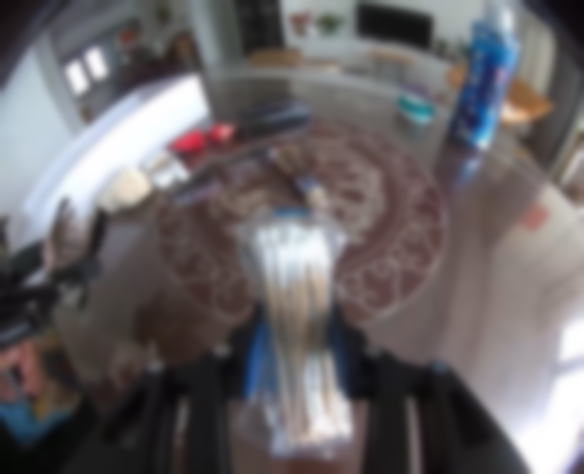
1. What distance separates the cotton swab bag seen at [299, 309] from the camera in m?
0.103
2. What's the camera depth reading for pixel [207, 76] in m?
2.384
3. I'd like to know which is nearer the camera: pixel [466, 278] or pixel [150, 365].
pixel [150, 365]
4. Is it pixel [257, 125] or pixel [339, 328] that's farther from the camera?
pixel [257, 125]
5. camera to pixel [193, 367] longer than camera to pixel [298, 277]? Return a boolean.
False
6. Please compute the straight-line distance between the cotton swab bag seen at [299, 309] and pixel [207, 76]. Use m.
3.704
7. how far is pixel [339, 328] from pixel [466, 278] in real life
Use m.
0.170
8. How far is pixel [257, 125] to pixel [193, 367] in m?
0.310
